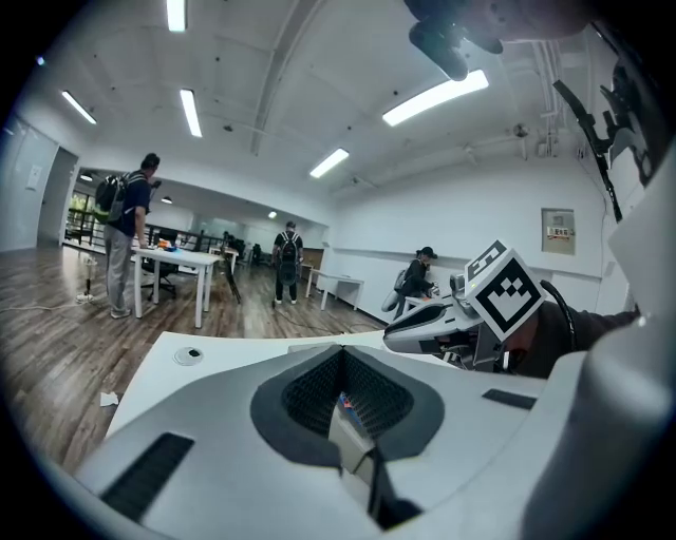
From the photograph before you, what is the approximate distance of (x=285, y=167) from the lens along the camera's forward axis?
3830 mm

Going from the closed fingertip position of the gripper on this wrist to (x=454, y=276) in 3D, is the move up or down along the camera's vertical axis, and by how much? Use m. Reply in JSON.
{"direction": "up", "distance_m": 0.042}

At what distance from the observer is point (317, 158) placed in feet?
10.800

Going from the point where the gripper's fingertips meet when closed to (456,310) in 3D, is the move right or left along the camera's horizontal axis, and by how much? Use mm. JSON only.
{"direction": "right", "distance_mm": 128}

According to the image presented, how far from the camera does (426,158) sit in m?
2.272

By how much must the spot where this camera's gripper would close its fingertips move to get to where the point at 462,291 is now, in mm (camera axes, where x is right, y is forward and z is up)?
(138, 54, 25)

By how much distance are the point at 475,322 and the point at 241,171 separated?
476.8 centimetres

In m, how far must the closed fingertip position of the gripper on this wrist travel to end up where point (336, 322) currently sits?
2.752

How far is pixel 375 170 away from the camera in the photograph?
3201 mm

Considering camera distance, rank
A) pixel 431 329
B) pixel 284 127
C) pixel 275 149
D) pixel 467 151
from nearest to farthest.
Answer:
pixel 431 329
pixel 467 151
pixel 284 127
pixel 275 149

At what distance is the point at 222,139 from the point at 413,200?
4665 millimetres

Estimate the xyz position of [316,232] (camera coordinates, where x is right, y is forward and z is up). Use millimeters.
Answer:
(-893, 5819, 1330)

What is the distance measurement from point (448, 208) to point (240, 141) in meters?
4.728

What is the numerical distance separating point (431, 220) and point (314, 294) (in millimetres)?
3381

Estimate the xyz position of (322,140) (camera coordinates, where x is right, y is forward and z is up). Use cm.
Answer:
(-35.4, 269.2, 256.0)

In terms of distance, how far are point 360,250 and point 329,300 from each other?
1.546 meters

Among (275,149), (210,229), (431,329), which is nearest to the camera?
(431,329)

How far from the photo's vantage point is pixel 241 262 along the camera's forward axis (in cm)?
527.1

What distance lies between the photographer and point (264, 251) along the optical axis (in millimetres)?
5635

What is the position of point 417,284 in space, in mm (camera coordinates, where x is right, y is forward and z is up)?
(1136, 2208, -237)

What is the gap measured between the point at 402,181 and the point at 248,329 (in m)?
3.768

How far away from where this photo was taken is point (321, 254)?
523.4 centimetres

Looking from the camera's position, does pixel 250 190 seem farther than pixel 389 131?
Yes

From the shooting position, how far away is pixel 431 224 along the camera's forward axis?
8.035 ft

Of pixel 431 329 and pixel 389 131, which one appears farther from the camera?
pixel 389 131

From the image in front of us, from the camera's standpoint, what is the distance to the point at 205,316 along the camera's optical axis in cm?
159.5

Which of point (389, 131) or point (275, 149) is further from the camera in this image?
point (275, 149)
